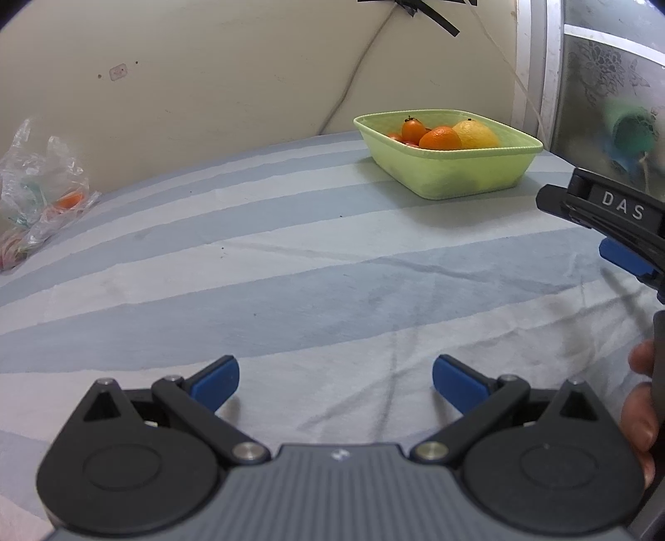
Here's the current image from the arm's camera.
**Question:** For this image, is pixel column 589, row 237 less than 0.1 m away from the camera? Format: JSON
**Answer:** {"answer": false}

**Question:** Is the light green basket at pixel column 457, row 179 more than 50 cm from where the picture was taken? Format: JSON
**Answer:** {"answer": false}

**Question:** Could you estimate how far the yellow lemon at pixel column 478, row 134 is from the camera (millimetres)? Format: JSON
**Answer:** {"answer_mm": 258}

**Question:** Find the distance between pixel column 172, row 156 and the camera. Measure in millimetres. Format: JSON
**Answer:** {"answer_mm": 455}

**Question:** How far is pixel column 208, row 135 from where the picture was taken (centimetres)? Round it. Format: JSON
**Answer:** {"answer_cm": 45}

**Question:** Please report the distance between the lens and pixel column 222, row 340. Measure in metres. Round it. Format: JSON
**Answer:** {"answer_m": 0.18}

